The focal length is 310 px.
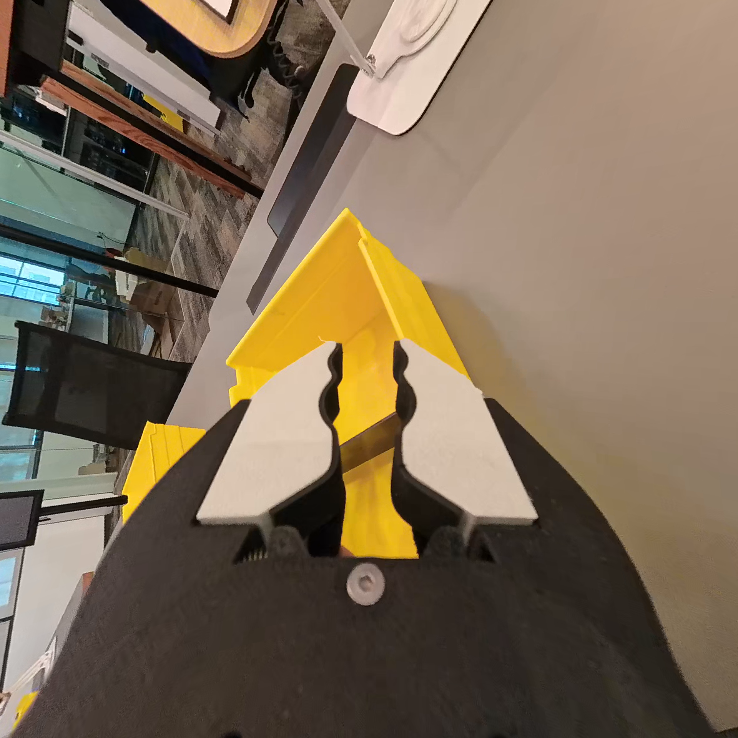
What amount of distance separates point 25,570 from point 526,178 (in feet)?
18.236

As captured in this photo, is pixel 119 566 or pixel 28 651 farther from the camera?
pixel 28 651

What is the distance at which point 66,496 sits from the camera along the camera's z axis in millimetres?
3895

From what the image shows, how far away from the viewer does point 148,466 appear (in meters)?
0.629

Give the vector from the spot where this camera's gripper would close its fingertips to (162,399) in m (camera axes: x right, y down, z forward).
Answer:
(-0.718, 0.115, 0.933)

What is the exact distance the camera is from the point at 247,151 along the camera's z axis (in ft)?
8.462

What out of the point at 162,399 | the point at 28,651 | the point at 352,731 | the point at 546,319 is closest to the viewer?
the point at 352,731

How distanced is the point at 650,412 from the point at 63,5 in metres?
1.794

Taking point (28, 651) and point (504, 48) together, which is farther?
point (28, 651)

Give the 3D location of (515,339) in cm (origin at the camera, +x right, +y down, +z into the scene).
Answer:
(11.0, -2.2, 23.2)

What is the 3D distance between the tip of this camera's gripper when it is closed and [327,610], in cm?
10.7

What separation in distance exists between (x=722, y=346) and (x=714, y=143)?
116mm

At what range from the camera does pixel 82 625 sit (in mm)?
48

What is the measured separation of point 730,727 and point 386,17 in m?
0.667

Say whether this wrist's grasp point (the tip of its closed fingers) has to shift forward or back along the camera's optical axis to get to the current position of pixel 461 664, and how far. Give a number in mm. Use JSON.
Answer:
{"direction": "back", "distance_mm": 102}

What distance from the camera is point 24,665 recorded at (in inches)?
115.95

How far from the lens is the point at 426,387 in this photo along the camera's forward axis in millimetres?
97

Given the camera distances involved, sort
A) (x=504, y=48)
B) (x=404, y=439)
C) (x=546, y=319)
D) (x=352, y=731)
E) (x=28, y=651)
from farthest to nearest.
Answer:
(x=28, y=651) → (x=504, y=48) → (x=546, y=319) → (x=404, y=439) → (x=352, y=731)

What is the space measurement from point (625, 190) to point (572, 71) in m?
0.112

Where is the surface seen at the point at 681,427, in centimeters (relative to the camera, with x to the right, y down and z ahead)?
(16.8, 3.2, 16.7)

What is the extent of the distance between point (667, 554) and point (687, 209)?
19.1 centimetres

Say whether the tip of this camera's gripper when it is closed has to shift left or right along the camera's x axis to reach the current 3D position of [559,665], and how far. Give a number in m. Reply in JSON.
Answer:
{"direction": "right", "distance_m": 0.025}

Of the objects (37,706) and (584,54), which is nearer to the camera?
(37,706)

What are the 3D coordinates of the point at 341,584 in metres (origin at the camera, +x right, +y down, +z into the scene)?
(-0.004, 0.034, 0.049)

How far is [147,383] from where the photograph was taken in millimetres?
1030

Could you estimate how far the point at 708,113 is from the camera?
0.578ft

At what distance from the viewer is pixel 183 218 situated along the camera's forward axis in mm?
3550
